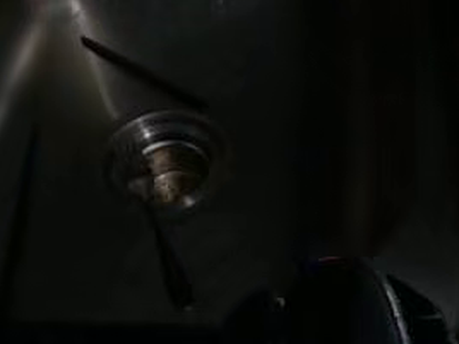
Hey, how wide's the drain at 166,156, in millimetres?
It's about 94mm across.
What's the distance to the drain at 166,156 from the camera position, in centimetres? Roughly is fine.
Its depth is about 56cm.
